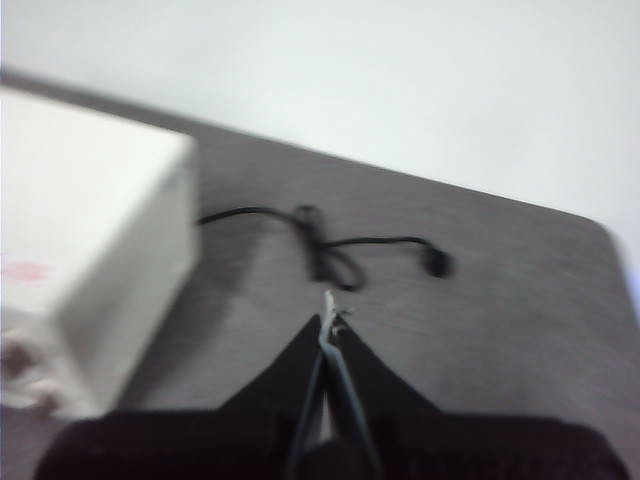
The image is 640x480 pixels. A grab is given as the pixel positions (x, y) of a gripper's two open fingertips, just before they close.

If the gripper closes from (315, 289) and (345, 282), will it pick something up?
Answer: No

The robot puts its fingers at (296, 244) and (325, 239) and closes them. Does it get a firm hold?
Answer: Yes

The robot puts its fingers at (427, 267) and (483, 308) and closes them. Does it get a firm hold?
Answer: No

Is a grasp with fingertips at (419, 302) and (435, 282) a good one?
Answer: No

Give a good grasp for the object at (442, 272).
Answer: [[410, 246], [461, 286]]

